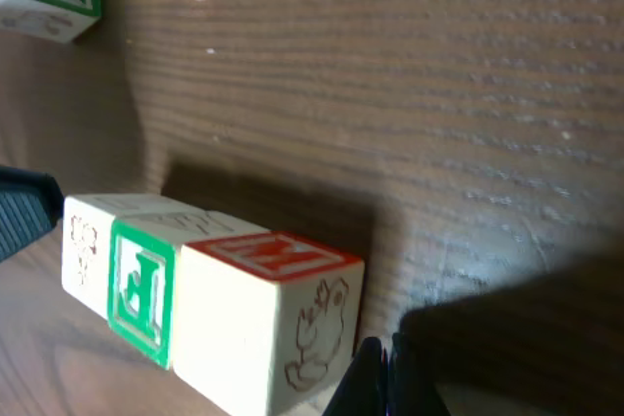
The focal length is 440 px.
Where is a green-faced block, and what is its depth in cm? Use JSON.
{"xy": [142, 263], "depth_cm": 10.1}
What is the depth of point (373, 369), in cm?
7.6
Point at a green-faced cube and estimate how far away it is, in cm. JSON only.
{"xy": [43, 6], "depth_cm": 15.4}
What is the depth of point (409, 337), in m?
0.10
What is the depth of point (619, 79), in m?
0.07
